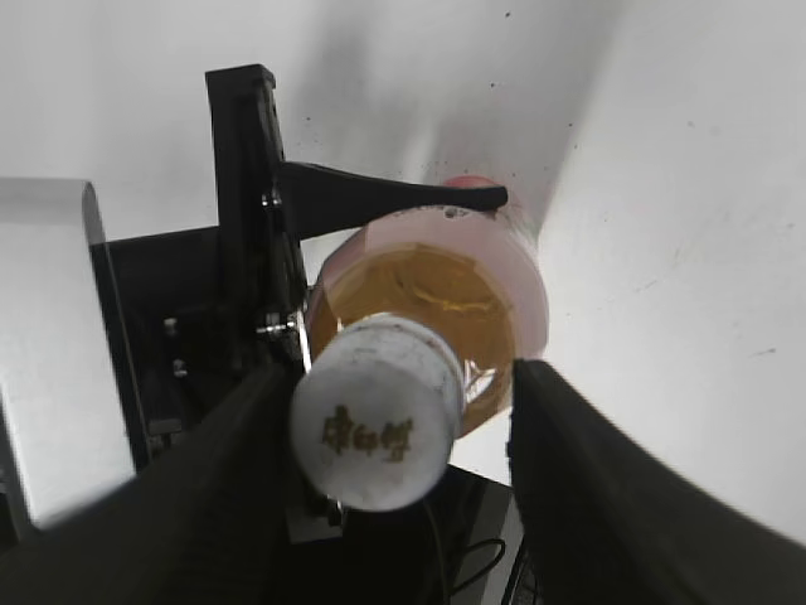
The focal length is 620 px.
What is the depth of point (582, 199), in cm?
29.7
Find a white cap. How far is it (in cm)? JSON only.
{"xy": [379, 402], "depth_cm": 9.4}
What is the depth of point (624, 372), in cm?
31.4
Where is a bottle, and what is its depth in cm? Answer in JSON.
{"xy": [426, 305], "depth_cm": 13.1}
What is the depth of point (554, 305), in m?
0.312
